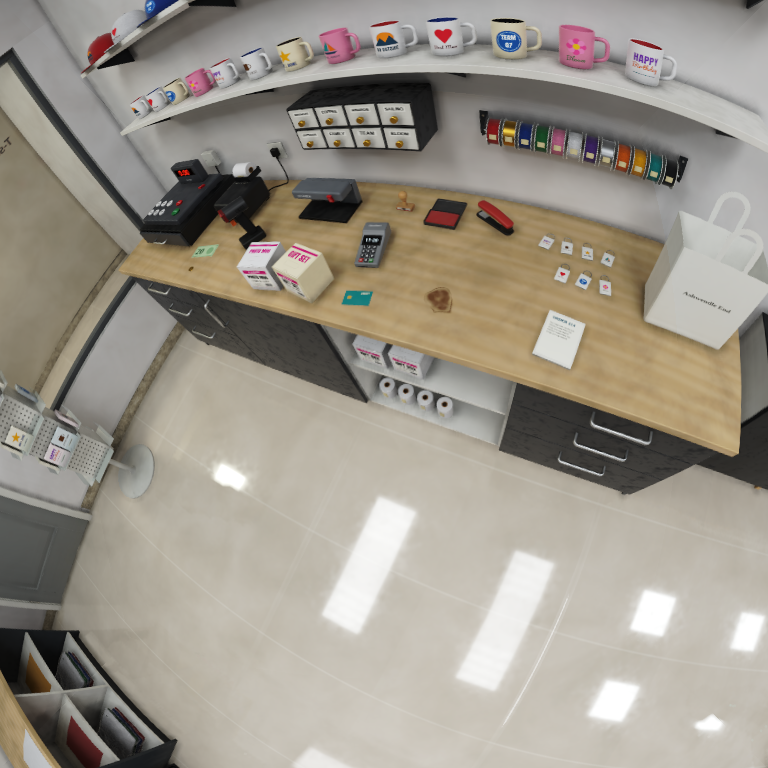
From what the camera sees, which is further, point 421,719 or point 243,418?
point 243,418

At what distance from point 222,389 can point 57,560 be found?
1.809 meters

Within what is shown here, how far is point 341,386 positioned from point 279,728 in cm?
176.2

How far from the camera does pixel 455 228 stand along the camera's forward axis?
44.30 inches

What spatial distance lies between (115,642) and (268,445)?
174.0cm

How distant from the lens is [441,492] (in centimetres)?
162.3

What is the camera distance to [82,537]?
6.239ft

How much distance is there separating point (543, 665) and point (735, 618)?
1.040 m

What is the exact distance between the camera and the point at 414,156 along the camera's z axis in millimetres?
1146

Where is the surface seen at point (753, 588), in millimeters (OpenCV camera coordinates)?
(1828, 1012, 997)

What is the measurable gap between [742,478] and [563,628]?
3.628 ft

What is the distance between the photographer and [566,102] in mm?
730

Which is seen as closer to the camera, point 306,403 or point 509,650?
point 509,650

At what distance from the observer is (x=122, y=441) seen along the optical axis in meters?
2.158

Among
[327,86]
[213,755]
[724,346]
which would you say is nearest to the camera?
[724,346]

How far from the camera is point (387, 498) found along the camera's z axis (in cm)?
166.2

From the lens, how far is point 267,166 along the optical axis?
1.456 m

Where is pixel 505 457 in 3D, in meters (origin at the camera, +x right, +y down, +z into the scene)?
(0.553, 0.335, 1.626)

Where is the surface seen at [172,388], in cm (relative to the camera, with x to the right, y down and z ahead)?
(-141.6, 3.0, 224.0)

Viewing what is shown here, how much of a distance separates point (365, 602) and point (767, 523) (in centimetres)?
210.6

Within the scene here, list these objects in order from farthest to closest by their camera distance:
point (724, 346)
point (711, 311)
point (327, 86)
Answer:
point (327, 86) → point (724, 346) → point (711, 311)

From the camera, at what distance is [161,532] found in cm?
180.9

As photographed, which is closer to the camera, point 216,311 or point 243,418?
point 216,311
